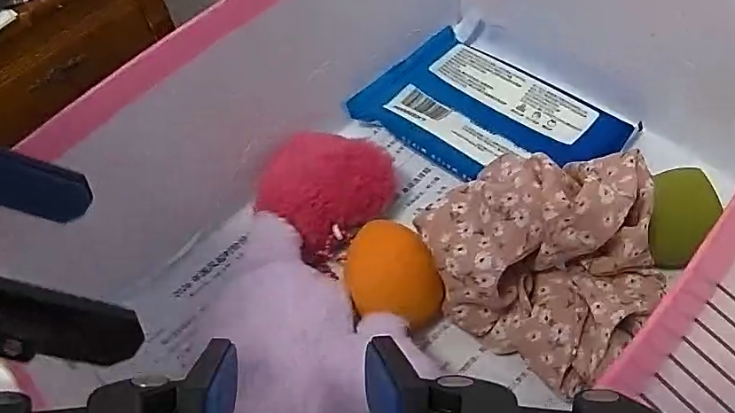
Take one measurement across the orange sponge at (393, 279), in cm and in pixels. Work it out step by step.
Real size: about 3.5 cm
Endpoints: (385, 311), (408, 227)
Size in the image = sqrt((408 - 385)^2 + (311 - 227)^2) = 87 px
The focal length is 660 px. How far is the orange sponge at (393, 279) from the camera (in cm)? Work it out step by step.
Distance from the camera = focal length * real size / size in the image = 660 * 3.5 / 87 = 26.6 cm
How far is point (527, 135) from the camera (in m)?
0.303
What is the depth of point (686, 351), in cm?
23.1
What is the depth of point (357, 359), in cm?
22.9
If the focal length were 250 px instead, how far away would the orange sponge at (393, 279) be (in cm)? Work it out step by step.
Distance from the camera = focal length * real size / size in the image = 250 * 3.5 / 87 = 10.1 cm
